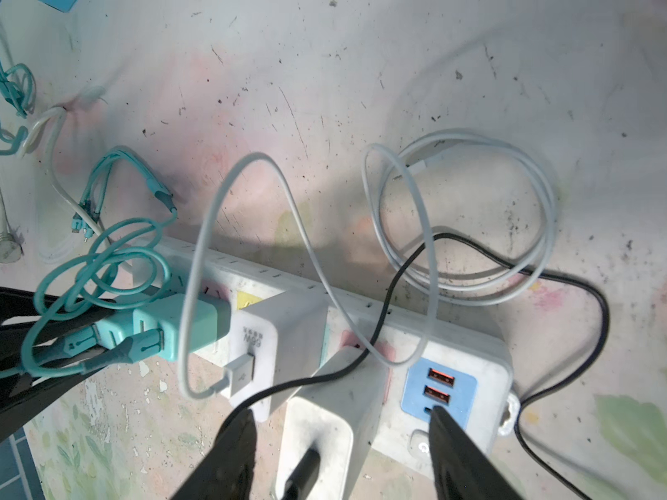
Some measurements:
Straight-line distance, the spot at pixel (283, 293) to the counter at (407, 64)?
Approx. 145 mm
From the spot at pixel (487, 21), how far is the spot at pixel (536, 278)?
Approx. 126 mm
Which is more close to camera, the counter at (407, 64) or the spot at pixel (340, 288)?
The counter at (407, 64)
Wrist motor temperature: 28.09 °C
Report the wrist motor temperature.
28.09 °C
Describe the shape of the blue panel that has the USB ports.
It is roughly square with rounded corners.
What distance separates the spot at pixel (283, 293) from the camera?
Approx. 174 mm
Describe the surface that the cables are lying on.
a whitish, stained and scuffed surface
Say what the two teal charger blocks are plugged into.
the white power strip
